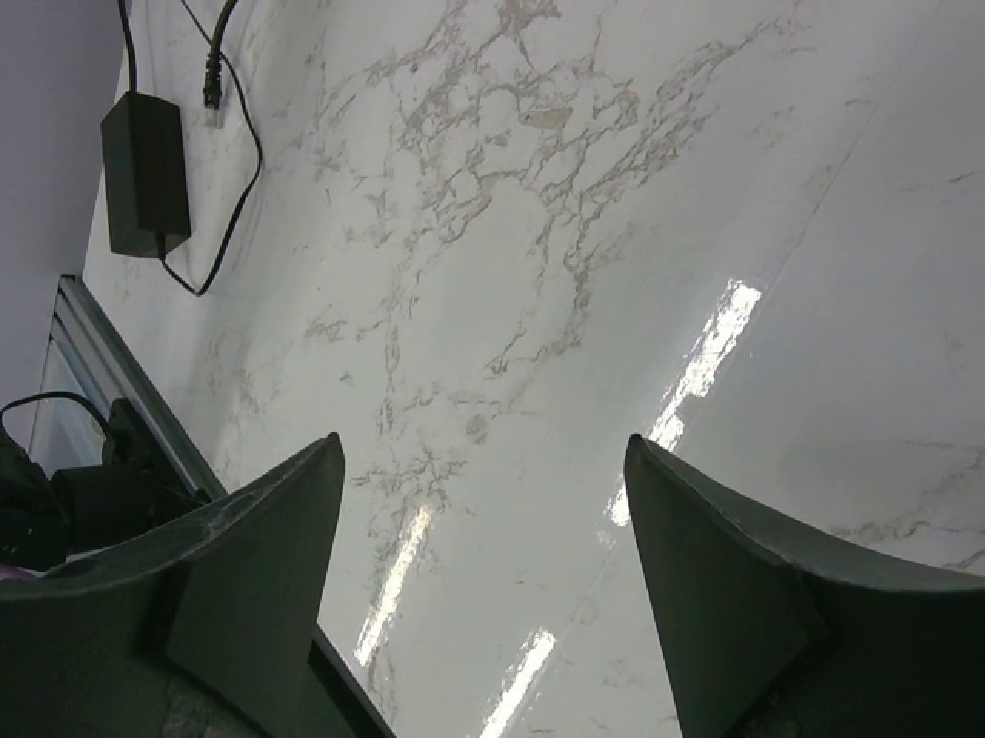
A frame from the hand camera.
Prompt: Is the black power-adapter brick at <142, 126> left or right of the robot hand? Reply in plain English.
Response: The lateral correction needed for the black power-adapter brick at <142, 126> is to the left.

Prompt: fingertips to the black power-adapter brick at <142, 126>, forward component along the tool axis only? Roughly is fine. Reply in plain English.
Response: The approach-axis offset between the TCP and the black power-adapter brick at <142, 126> is 33 cm.

